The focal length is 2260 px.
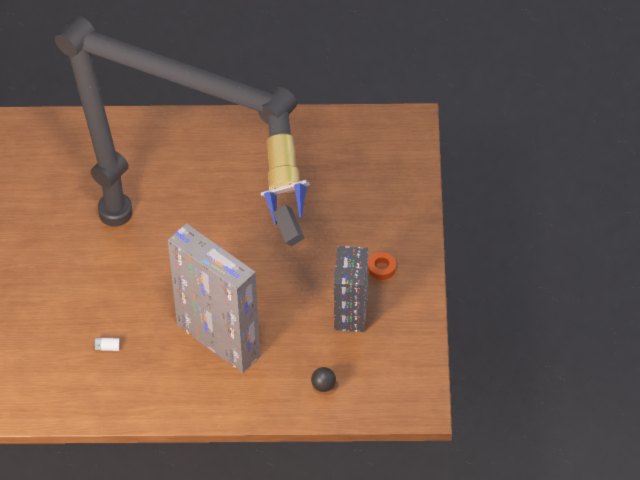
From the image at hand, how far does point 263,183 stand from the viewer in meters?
4.97

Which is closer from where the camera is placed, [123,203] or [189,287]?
[189,287]

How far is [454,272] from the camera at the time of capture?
5889 millimetres

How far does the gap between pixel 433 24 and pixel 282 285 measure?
180.0cm

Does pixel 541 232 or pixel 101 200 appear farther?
pixel 541 232

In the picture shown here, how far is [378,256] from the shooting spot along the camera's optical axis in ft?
15.82

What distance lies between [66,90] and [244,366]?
1839 millimetres

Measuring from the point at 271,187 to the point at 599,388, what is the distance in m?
1.49

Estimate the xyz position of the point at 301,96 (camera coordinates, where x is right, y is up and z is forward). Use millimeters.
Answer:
(-51, 397, 6254)

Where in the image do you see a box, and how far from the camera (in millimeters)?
(350, 288), 4604 millimeters

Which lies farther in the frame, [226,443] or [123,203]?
[226,443]

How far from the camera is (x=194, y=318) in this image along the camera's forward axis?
4658mm

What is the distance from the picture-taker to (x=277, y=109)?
4.54 m

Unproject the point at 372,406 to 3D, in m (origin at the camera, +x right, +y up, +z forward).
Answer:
(0.107, -0.340, 4.618)

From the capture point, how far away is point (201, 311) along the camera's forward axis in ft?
15.13

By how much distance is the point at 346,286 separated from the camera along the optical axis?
4600mm

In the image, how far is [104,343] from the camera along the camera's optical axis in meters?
4.69

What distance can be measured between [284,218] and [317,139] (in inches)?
23.32
